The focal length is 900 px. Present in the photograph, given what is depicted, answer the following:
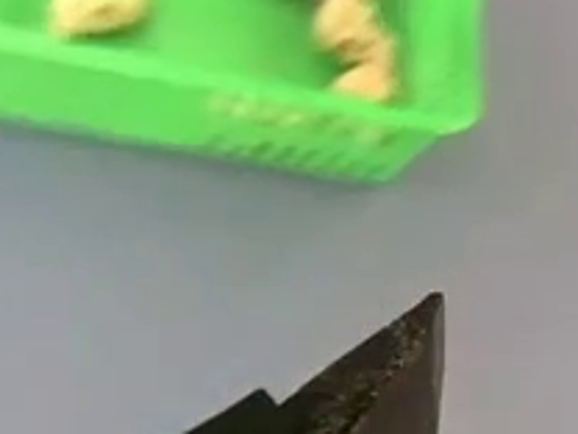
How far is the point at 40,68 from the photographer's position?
25.1cm

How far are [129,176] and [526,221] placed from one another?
127mm

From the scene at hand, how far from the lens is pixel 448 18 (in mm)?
277

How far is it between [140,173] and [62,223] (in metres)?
0.03

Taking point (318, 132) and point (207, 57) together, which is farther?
point (207, 57)

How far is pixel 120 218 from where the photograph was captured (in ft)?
0.92

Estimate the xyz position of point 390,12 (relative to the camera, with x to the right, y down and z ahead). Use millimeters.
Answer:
(37, -75, 330)

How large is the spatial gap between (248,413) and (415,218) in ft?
0.73

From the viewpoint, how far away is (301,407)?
75 millimetres

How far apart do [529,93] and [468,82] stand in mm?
87

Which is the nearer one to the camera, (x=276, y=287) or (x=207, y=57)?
(x=276, y=287)

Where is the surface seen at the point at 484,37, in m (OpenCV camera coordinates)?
(0.074, -0.069, 0.337)

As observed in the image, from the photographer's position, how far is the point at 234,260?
0.28m

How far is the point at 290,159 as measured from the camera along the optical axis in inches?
11.26

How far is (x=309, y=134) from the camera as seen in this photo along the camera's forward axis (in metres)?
0.27

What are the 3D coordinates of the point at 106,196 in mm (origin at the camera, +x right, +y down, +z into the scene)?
(-51, -7, 284)

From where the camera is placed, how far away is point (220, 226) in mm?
284

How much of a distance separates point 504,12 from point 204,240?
15.2 cm

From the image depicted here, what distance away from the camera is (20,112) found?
0.28m

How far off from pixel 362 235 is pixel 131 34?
99mm
